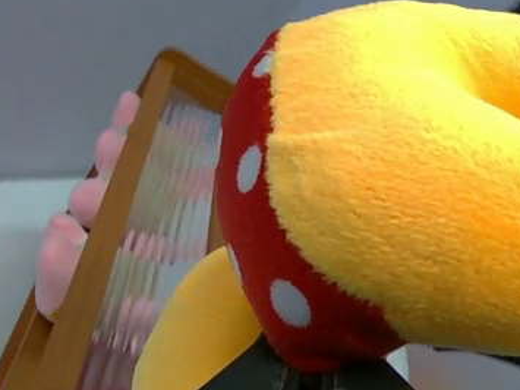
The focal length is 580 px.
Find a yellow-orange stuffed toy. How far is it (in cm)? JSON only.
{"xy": [416, 194], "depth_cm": 8.0}
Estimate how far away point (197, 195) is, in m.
0.503
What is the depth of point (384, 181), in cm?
8.1
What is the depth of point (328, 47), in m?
0.096
